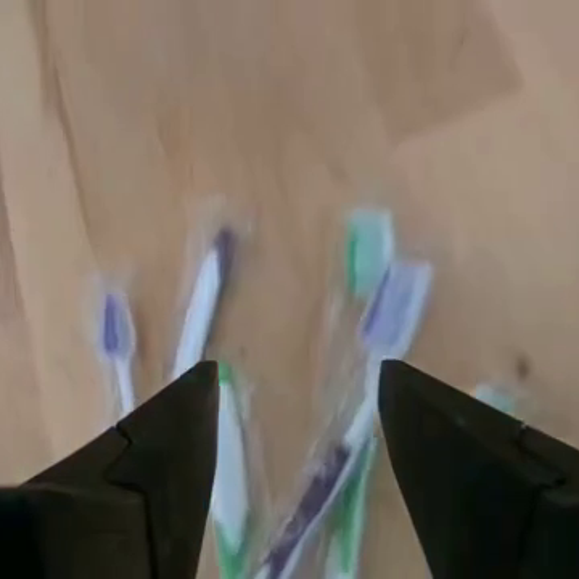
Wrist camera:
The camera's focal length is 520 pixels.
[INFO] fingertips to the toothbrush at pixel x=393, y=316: 0.088 m
